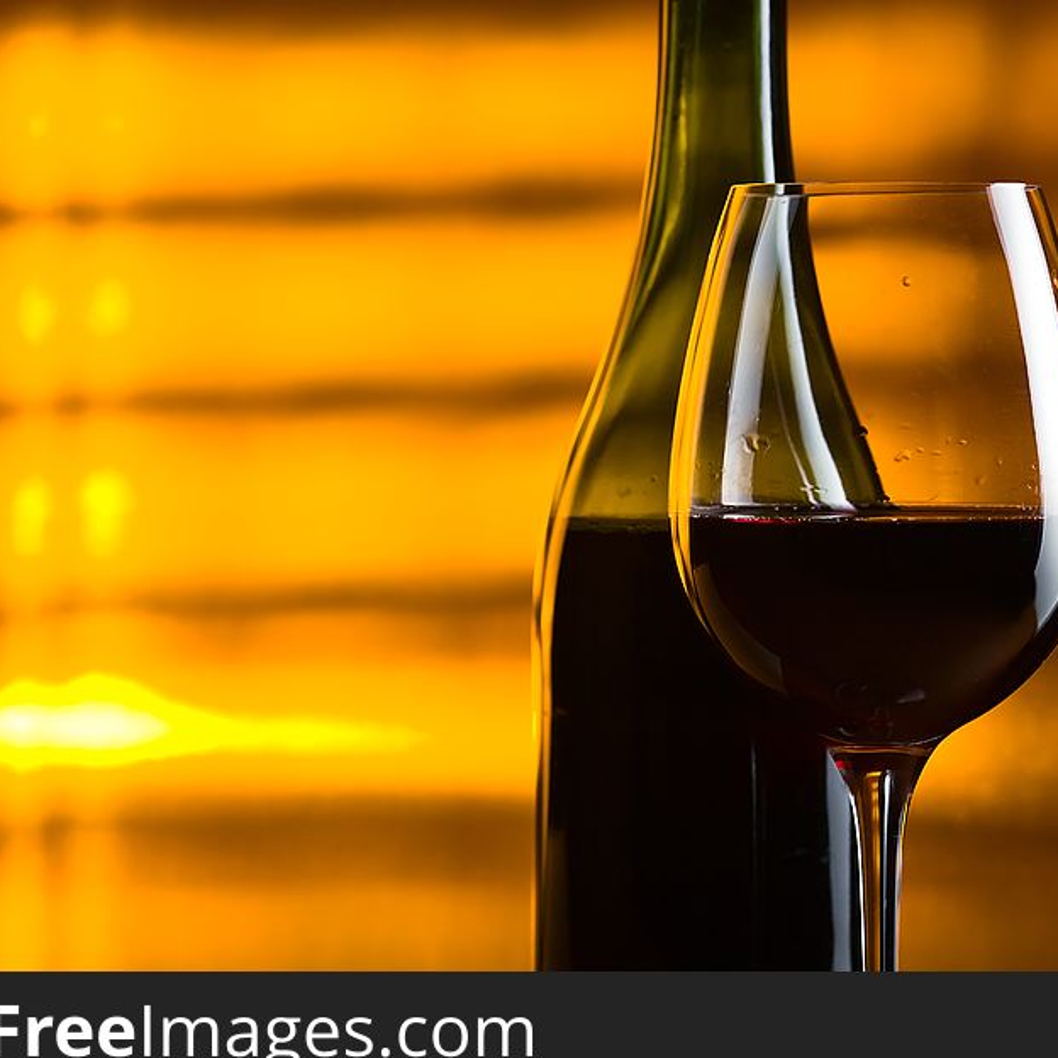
Please report the distance between the lens and the wine glass seen at (887, 475). No need to be exact.
roughly 23 inches
